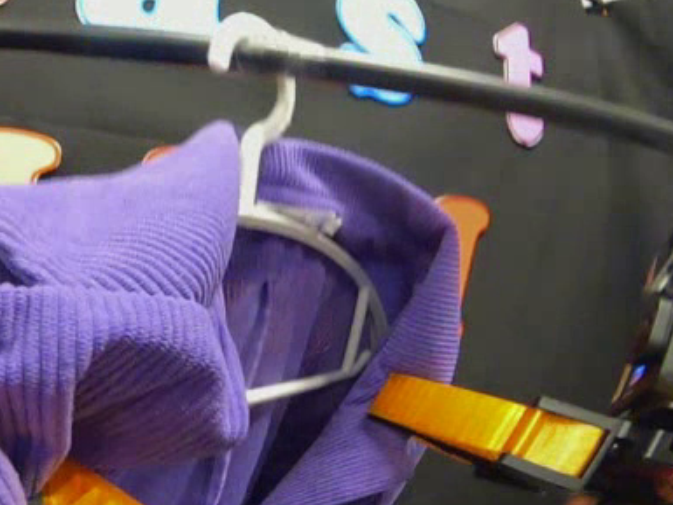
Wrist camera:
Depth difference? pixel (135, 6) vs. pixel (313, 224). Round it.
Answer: 16 inches
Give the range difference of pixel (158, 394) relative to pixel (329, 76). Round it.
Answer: -5 inches
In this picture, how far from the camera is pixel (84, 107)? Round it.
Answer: 25 inches
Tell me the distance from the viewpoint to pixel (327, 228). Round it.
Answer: 11 inches
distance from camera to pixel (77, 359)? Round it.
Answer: 4 inches
